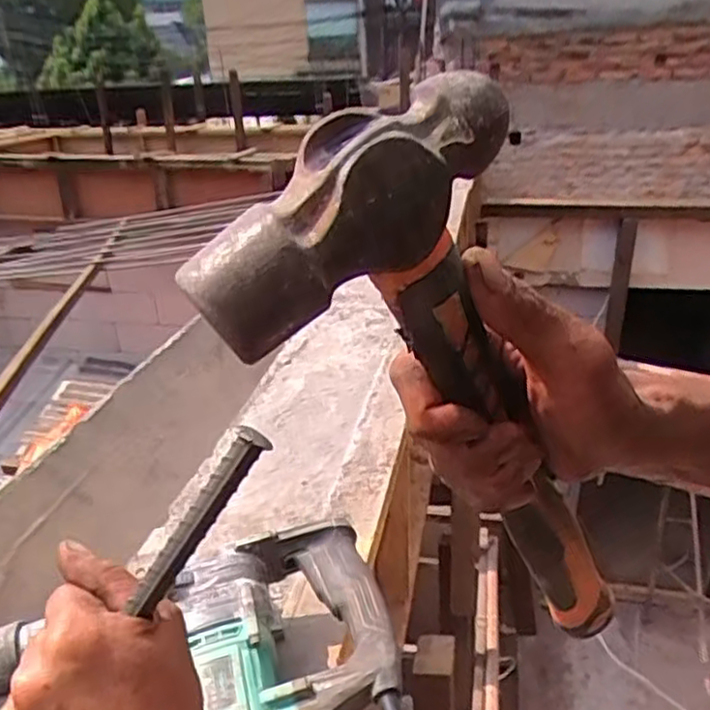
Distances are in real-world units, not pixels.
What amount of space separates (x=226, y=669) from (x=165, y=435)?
2.707 feet

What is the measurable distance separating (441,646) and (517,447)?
0.69 meters

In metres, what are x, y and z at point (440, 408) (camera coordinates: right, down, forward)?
(0.034, 0.021, 0.281)

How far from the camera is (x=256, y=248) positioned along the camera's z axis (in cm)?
20.1

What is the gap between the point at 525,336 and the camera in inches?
10.38

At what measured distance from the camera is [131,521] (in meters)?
1.15

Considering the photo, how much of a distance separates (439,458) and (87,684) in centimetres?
17.6

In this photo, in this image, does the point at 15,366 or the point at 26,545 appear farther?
the point at 15,366

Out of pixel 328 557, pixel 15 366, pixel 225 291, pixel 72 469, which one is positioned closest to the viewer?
pixel 225 291

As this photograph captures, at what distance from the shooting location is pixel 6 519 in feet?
3.22

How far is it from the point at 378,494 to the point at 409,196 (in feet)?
2.32

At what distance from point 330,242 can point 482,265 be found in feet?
0.23

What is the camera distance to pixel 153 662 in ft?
1.03

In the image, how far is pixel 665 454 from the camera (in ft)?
1.08

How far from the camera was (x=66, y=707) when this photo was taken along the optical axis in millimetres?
293

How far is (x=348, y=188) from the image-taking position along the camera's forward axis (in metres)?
0.20

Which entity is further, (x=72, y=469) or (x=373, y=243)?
(x=72, y=469)

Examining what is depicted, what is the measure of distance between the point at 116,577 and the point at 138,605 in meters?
0.03

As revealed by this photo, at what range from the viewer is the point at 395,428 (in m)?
1.02

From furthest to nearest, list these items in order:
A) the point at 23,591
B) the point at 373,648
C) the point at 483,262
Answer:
the point at 23,591 → the point at 373,648 → the point at 483,262

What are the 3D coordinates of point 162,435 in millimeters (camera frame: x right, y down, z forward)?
(-361, 152, 1320)

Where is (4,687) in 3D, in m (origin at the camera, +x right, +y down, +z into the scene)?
(-0.303, 0.287, 0.607)

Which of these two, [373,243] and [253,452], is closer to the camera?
[373,243]
